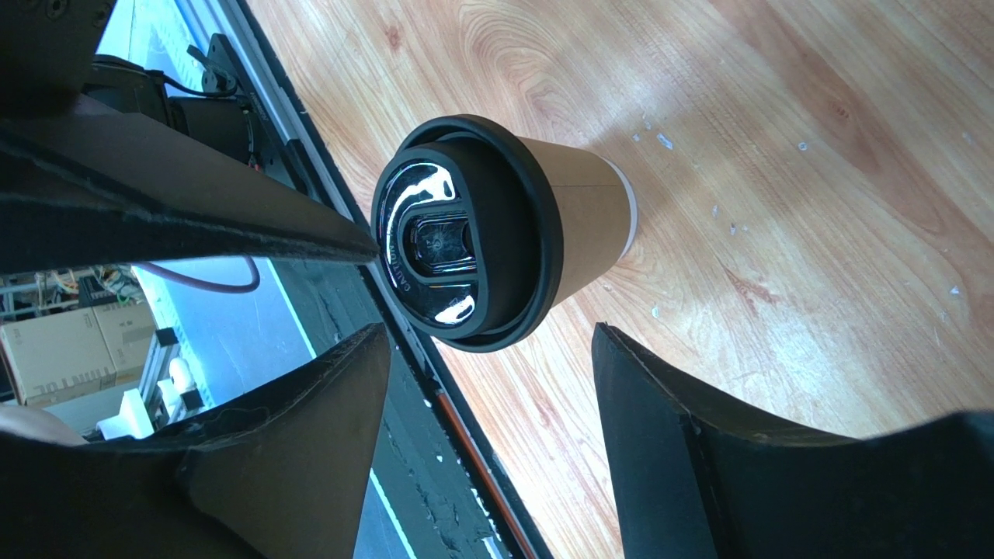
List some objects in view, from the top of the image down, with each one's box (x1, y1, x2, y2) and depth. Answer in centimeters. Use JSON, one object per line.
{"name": "brown paper coffee cup", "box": [519, 137, 638, 305], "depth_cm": 19.5}
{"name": "cardboard box", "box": [95, 304, 156, 384], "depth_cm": 356.7}
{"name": "cardboard box", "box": [0, 309, 116, 407], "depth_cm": 333.8}

